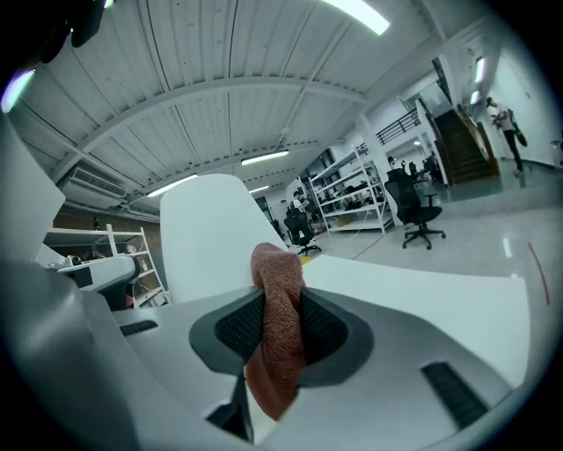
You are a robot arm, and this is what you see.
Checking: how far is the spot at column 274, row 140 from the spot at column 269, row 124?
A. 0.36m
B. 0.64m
B. 0.64m
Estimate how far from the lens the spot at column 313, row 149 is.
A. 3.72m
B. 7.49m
A. 3.72m
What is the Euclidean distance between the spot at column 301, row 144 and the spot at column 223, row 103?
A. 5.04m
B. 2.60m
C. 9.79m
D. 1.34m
B. 2.60m
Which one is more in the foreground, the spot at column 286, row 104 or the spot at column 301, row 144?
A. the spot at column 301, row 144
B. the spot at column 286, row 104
B. the spot at column 286, row 104
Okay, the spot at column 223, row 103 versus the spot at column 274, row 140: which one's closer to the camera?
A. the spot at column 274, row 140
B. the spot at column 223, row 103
B. the spot at column 223, row 103
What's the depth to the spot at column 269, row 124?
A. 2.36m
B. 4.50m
A. 2.36m
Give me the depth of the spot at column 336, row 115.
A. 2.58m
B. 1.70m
A. 2.58m
